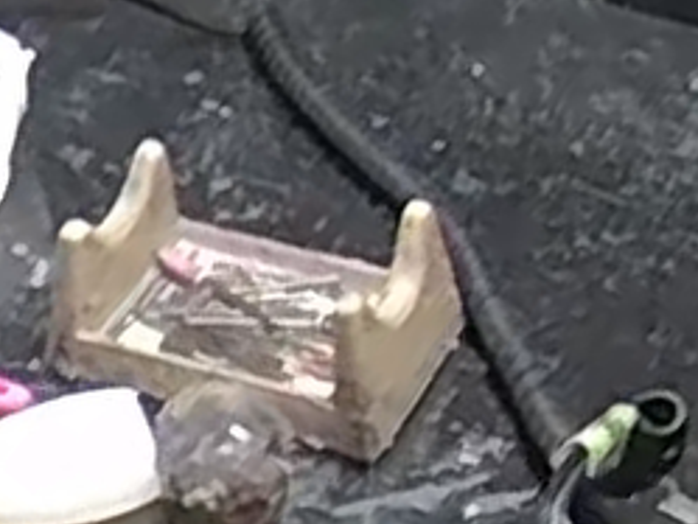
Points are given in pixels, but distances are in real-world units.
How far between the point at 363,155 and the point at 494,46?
0.094m

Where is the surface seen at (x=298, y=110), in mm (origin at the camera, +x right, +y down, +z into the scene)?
(-16, -49, 559)

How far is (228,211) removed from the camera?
52.3 cm

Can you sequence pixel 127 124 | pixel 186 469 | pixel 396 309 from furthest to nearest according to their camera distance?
pixel 127 124, pixel 396 309, pixel 186 469

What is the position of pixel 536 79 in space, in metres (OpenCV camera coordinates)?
(0.062, -0.060, 0.582)

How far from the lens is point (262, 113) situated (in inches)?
22.38

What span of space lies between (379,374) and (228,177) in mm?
129

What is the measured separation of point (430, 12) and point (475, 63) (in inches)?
1.48

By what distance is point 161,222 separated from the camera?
485 mm

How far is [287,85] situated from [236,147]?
0.029 metres

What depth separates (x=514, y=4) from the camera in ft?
2.038

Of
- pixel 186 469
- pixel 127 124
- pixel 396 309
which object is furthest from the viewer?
pixel 127 124

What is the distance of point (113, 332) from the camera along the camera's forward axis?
481 mm

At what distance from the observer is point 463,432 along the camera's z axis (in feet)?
1.470

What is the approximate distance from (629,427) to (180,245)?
6.59 inches

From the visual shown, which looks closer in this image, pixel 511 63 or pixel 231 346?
pixel 231 346

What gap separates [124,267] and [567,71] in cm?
18.9

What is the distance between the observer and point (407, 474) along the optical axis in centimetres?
43.8

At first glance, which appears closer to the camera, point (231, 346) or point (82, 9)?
point (231, 346)

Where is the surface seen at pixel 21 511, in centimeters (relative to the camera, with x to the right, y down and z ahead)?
(-8.0, 6.1, 41.4)

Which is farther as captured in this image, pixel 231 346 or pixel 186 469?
pixel 231 346

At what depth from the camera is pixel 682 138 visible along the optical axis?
1.797ft

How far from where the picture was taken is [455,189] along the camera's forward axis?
0.529 meters
